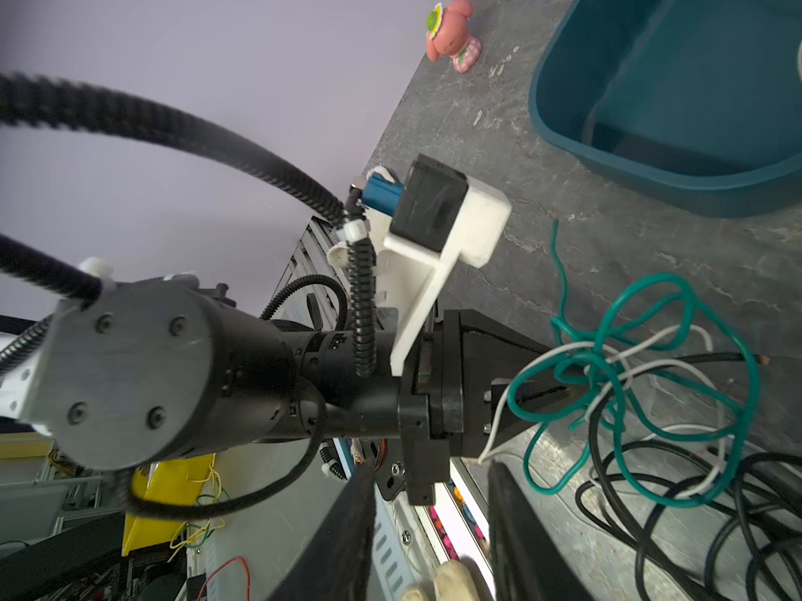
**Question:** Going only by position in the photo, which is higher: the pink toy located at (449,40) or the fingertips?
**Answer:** The pink toy located at (449,40) is higher in the photo.

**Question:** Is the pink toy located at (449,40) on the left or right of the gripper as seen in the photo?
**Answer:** Right, I think.

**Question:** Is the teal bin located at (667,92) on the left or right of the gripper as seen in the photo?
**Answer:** Right, I think.

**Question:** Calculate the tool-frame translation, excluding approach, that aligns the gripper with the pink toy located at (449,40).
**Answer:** Move the gripper 0.025 m right and 0.146 m up.

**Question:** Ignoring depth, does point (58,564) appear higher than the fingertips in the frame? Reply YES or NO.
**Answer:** NO.

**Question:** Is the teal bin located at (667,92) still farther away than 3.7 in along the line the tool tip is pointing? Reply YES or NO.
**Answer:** YES

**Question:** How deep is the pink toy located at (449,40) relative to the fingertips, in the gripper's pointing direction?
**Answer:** Roughly 0.359 m ahead of the tips.

